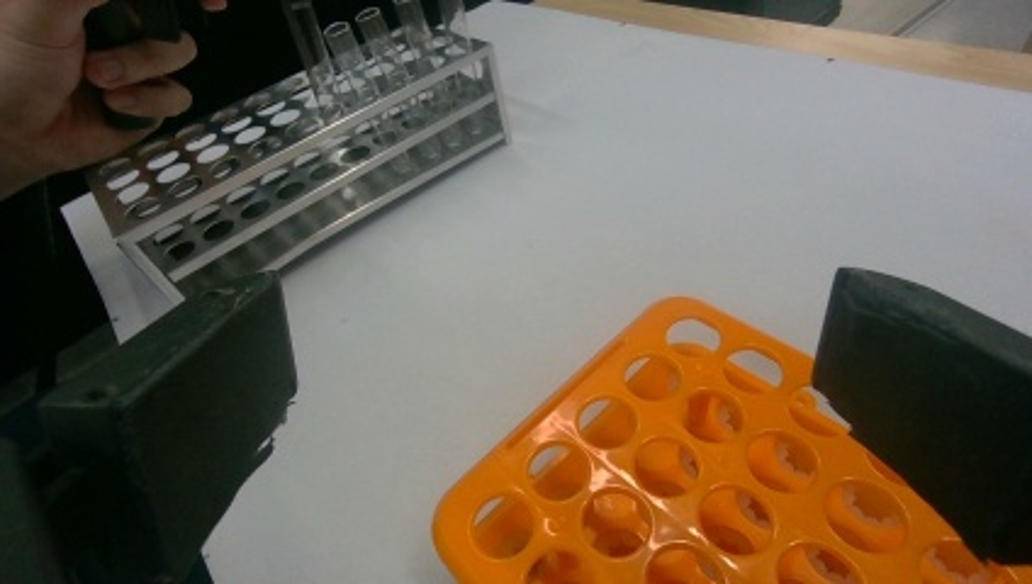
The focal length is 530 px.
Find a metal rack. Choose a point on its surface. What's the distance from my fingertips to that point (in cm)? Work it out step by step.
Where the fingertips would meet: at (556, 332), depth ~ 11.2 cm
Metal rack: at (205, 198), depth ~ 27.6 cm
Forward = object depth - fingertip depth = 27.6 - 11.2 = 16.4 cm
Right of the fingertips ~ -17.1 cm
Down from the fingertips ~ -5.8 cm
Total distance = sqrt(forward**2 + right**2 + down**2) = sqrt(16.4**2 + (-17.1)**2 + (-5.8)**2) = 24.4 cm
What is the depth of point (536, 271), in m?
0.29
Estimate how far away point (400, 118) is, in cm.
33.7
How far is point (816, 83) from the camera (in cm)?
37.4
